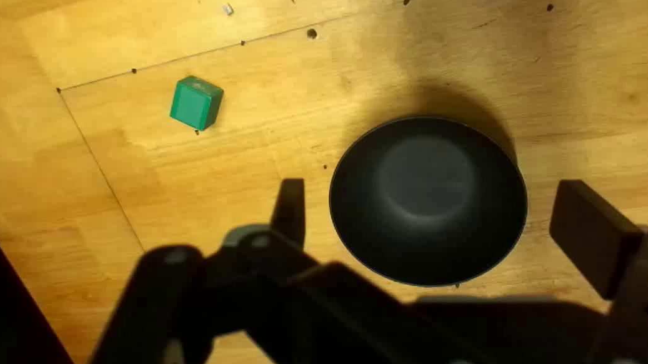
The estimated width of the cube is 1.7 inches.
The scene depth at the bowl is 17.1 inches.
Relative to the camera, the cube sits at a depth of 17.0 inches.
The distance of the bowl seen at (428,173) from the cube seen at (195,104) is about 9.0 inches.
